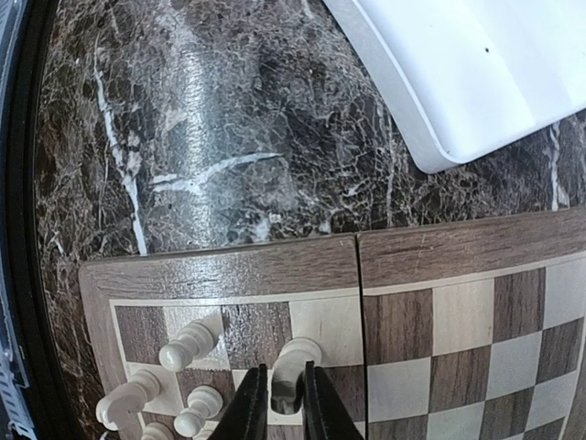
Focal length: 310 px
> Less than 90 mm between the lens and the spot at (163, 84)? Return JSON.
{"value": false}
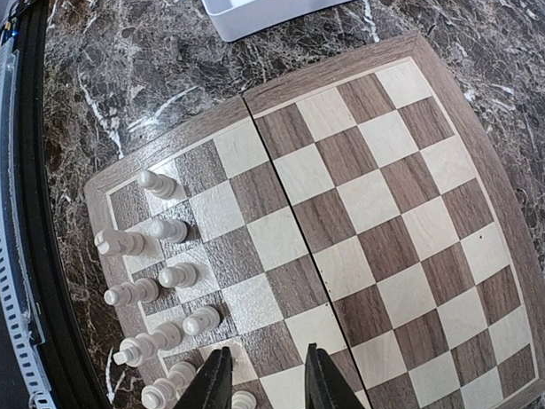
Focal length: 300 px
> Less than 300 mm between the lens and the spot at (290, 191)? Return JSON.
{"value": true}
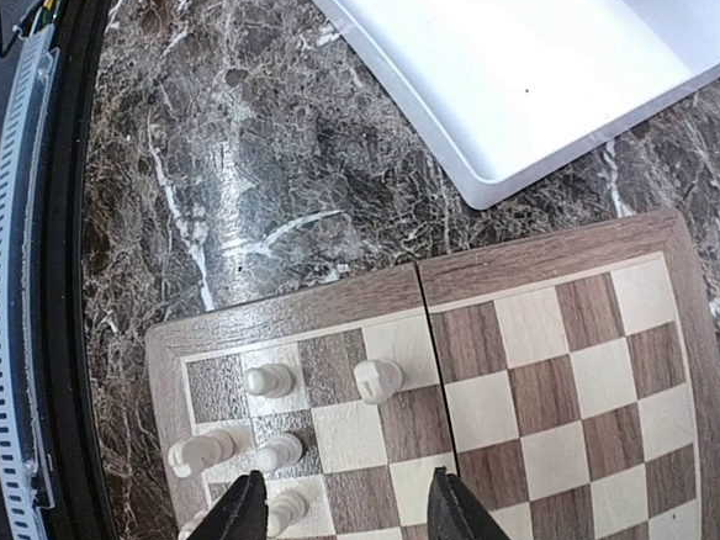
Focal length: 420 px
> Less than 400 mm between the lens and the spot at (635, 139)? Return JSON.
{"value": true}
